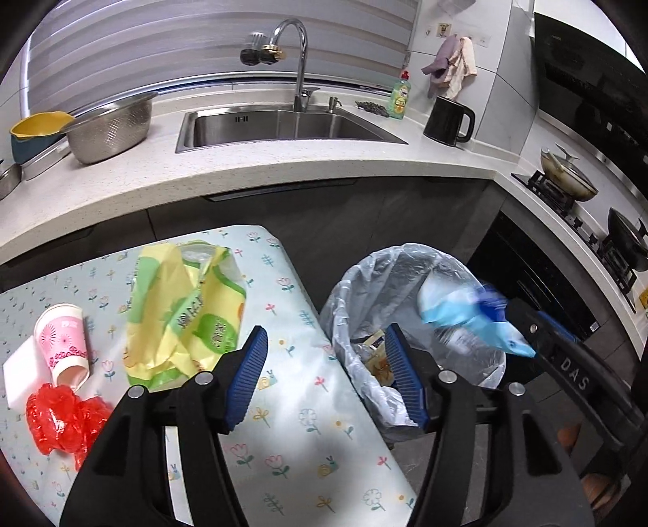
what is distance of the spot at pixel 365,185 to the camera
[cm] Looks like 51 centimeters.
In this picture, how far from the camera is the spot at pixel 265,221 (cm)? Depth: 47 centimeters.
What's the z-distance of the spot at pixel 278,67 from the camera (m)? Roughly 0.72 meters.
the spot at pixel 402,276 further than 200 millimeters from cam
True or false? True
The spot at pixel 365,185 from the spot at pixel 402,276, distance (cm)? Roughly 23 centimeters.
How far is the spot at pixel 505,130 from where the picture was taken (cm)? Somewhere near 77 centimeters.
